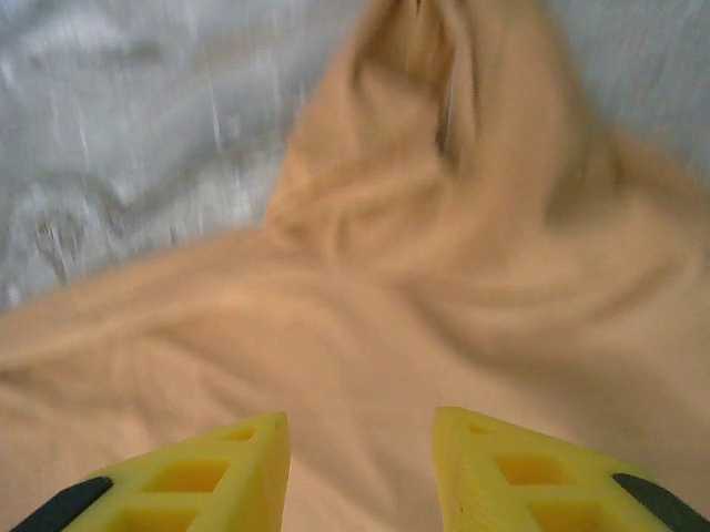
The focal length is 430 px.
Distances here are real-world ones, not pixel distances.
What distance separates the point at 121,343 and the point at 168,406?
0.166 ft

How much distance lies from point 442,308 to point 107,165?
21.7 cm

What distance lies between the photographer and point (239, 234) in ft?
0.722

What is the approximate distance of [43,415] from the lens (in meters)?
0.300

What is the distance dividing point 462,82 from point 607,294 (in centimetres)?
9.7

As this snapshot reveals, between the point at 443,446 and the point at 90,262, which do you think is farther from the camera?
the point at 90,262

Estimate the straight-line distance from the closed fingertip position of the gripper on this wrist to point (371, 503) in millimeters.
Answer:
127

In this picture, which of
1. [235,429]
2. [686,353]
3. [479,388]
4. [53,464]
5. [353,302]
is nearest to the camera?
[235,429]

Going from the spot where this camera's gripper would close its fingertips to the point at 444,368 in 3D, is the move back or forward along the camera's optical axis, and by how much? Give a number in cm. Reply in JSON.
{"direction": "forward", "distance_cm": 8.6}

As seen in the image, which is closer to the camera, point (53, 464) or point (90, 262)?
point (90, 262)

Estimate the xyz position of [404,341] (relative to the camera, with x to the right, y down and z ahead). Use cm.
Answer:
(2.0, 3.2, 18.6)

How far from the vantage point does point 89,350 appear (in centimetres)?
27.6

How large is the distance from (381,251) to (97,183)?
0.628ft

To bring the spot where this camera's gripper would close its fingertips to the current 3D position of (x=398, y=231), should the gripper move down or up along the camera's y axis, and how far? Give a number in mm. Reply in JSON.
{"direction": "up", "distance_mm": 50}

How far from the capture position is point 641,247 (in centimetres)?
14.8

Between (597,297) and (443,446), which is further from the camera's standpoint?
(597,297)

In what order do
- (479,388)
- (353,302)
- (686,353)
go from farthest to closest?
(353,302)
(479,388)
(686,353)

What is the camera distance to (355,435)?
0.198 meters

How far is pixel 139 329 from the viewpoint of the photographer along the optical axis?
0.255 meters

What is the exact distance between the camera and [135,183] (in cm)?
25.0

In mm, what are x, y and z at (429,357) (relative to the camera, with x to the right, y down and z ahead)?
(31, 38, 182)

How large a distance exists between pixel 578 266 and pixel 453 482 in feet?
0.356

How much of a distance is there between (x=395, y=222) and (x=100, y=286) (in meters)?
0.197

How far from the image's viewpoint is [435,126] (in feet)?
0.575

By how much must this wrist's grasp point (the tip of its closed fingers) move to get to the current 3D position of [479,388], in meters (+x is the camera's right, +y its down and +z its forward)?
(0.048, 0.014, 0.080)

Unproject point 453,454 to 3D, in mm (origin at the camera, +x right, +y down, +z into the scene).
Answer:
(17, 33, 76)

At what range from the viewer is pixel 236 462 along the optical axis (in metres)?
0.069
